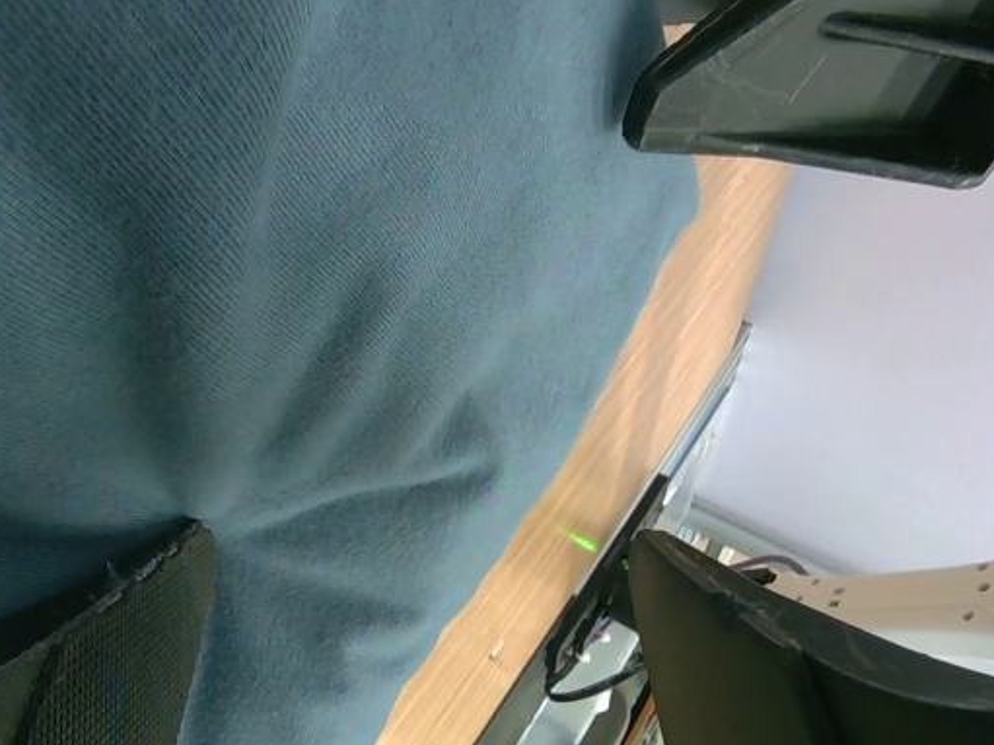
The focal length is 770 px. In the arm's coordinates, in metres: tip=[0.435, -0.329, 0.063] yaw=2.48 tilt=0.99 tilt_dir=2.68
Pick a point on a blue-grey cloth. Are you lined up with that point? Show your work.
Blue-grey cloth: pixel (275, 255)
Going straight down, the gripper lands at: (351, 492)
Gap right in the picture ≈ -0.015 m
Gap up in the picture ≈ 0.060 m
Picture right, in the arm's axes = (cos(yaw), sin(yaw)) = (cos(2.48), sin(2.48)) = (-0.789, 0.614)
Picture up, in the arm's axes = (-sin(yaw), cos(yaw)) = (-0.614, -0.789)
Move = gap right × picture right + gap up × picture up = -0.015 × (-0.789, 0.614) + 0.060 × (-0.614, -0.789) = (-0.025, -0.057) m
Goal = tip + move = (0.435, -0.329) + (-0.025, -0.057) = (0.410, -0.386) m
Distance to move = √((-0.025)² + (-0.057)²) = 0.062 m
Lined up (within 0.02 m)? 0.062 ≥ 0.02, so no
